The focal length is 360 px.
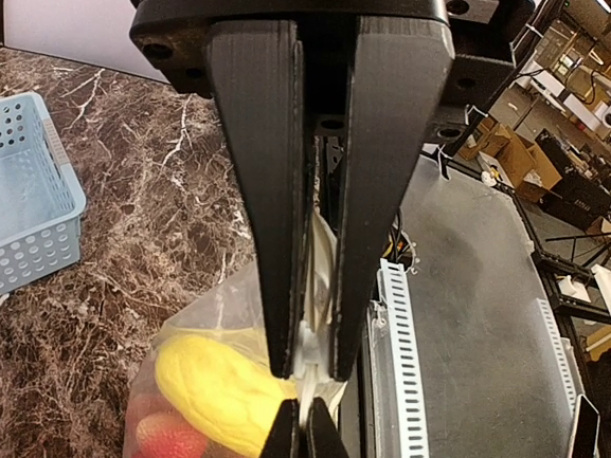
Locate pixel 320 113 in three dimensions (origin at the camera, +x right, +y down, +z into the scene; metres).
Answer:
(0.005, -0.035, 0.107)

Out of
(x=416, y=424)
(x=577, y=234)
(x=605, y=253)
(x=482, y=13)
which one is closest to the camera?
(x=482, y=13)

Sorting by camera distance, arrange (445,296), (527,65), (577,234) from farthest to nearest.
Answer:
(577,234)
(527,65)
(445,296)

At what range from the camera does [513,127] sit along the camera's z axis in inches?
131.38

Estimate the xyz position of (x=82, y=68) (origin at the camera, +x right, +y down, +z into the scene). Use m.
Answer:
(-0.389, -0.279, 0.506)

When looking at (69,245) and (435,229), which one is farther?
(435,229)

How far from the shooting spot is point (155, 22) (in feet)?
0.212

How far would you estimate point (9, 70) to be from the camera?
0.432 m

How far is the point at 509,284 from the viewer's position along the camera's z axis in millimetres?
582

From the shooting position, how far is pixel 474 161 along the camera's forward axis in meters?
2.737

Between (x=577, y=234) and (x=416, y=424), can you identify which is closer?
(x=416, y=424)

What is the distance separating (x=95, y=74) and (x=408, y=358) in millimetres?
643

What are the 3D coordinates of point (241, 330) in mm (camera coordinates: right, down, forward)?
(-29, 47, 160)

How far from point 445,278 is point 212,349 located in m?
0.439

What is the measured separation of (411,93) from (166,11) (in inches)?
2.13

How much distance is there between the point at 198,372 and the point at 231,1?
0.147m

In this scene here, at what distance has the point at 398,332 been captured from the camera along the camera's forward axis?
420 millimetres

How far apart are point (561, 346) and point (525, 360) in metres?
0.143

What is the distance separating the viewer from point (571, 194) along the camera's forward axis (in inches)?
109.17

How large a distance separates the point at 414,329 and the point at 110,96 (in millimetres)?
556

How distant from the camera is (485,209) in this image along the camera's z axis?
2.326ft

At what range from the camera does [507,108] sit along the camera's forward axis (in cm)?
364.9

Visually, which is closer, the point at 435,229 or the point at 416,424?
the point at 416,424
